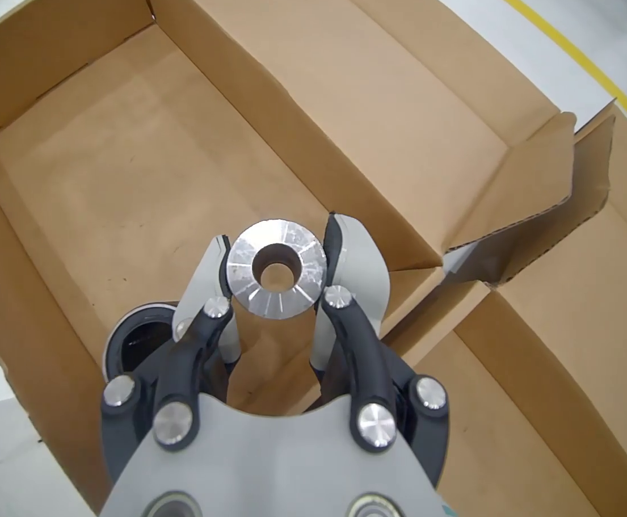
Not the pixel distance, the real one: how far is the point at <3, 160> from the point at <513, 390>?
(A) 1650 millimetres
(B) 848 millimetres
(C) 436 millimetres
Answer: C
How much more distant from the viewpoint is the point at <3, 160> than the point at <387, 205>?
(A) 19 millimetres
(B) 36 millimetres
(C) 11 millimetres
Answer: B
What distance separates the point at <386, 170> from the camera?
(A) 73 millimetres
(B) 152 millimetres
(C) 35 millimetres
Answer: B
